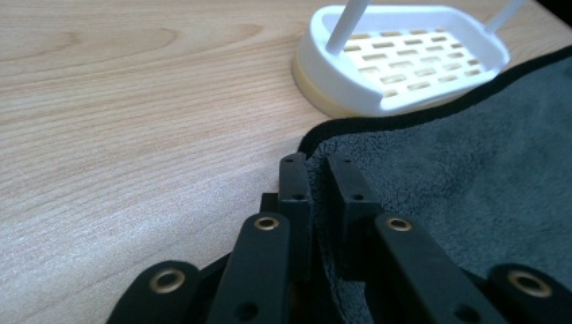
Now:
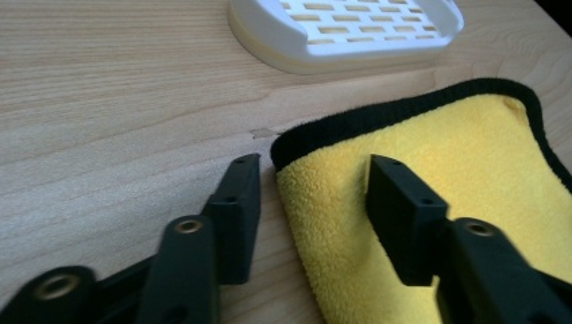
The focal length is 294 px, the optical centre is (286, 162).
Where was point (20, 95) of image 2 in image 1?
[135, 187]
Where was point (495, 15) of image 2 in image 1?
[522, 35]
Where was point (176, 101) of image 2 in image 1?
[267, 173]
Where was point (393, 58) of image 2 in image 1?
[447, 98]
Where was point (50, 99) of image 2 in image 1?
[160, 187]
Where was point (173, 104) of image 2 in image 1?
[266, 176]
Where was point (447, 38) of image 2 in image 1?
[493, 71]
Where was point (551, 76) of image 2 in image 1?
out of view
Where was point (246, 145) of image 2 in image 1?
hidden
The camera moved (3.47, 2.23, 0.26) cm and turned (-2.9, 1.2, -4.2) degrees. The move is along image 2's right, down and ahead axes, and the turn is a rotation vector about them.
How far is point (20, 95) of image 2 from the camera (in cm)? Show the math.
Same point in image 1: (135, 187)
Lens distortion: small
With the camera's turn undone = (135, 187) rotated by (2.9, -1.2, 4.2) degrees = (127, 161)
Disparity in x = 127 - 20 = 107 px
Pixels from centre = 127 - 286 = -159 px
Depth = (focal length × move right - pixels from centre × move ahead) / disparity = (294 × 3.47 - (-159) × 0.26) / 107 = (1020.18 - (-41.34)) / 107 = 1061.52 / 107 = 9.9 cm
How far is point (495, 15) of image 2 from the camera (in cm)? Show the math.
Same point in image 1: (522, 35)
Lens distortion: small
With the camera's turn undone = (522, 35) rotated by (2.9, -1.2, 4.2) degrees = (526, 37)
Disparity in x = 526 - 495 = 31 px
Pixels from centre = 526 - 286 = 240 px
Depth = (focal length × move right - pixels from centre × move ahead) / disparity = (294 × 3.47 - 240 × 0.26) / 31 = (1020.18 - 62.4) / 31 = 957.78 / 31 = 30.9 cm
